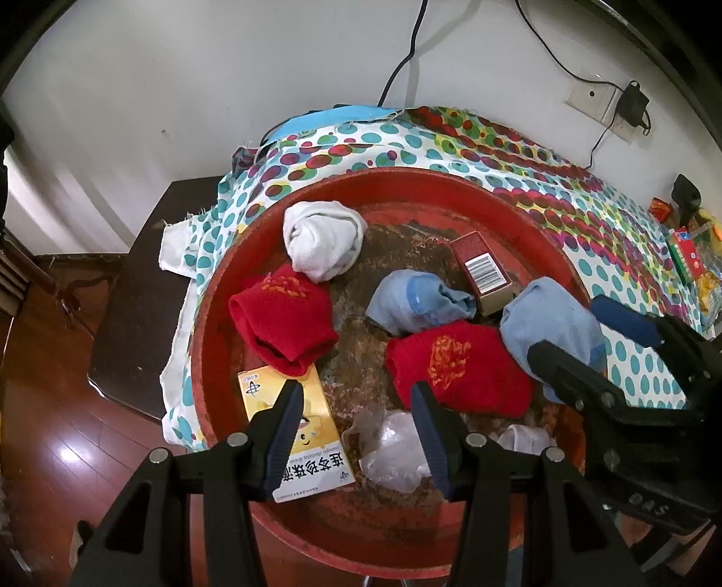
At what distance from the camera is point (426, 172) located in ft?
0.763

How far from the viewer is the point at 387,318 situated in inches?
6.98

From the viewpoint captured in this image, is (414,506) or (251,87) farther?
(251,87)

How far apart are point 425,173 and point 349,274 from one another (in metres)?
0.123

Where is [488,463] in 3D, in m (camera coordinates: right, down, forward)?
(0.037, 0.043, 0.063)

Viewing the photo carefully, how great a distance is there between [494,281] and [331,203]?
5.24 inches

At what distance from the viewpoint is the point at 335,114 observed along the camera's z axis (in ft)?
0.962

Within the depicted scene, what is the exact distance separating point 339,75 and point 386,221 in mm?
279

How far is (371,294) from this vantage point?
0.722 feet

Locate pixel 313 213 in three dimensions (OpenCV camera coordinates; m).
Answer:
(-0.029, -0.066, 0.178)

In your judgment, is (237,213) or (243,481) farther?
(237,213)

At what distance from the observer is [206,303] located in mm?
171

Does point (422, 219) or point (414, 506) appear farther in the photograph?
point (422, 219)

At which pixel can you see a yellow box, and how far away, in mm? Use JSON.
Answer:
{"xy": [312, 434], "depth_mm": 147}

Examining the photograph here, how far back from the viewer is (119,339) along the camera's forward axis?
0.342m

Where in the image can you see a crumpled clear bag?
(393, 447)

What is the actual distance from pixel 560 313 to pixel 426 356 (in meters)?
0.086

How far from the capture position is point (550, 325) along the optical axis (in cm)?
13.0

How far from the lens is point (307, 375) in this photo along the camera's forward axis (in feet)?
0.530
